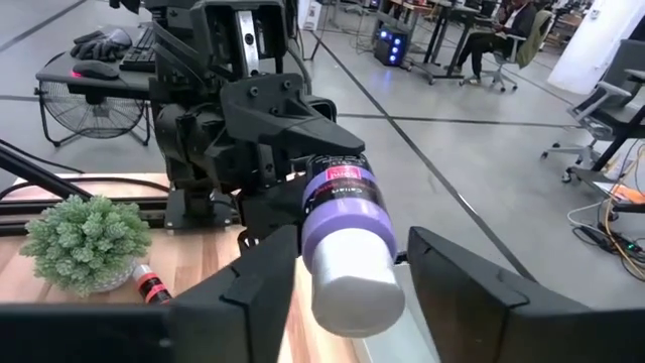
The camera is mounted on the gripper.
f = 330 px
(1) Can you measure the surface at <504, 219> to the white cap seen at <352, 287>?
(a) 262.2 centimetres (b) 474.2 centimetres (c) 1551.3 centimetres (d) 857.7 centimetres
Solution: a
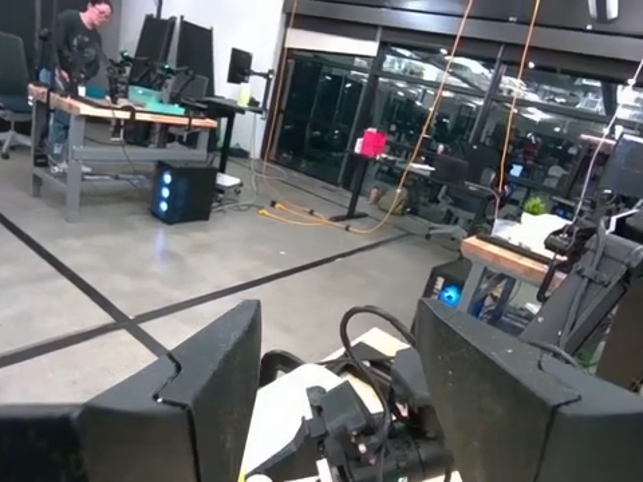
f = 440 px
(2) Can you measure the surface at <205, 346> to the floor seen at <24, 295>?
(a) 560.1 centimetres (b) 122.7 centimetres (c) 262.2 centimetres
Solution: c
